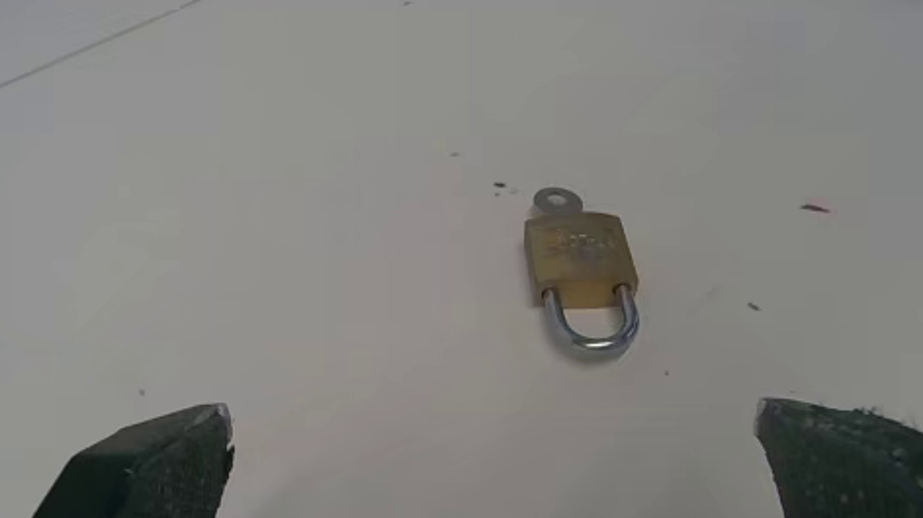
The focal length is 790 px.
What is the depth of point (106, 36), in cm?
25.9
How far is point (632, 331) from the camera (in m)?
0.158
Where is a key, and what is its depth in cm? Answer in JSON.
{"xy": [556, 200], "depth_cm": 18.8}
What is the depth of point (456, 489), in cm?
13.9
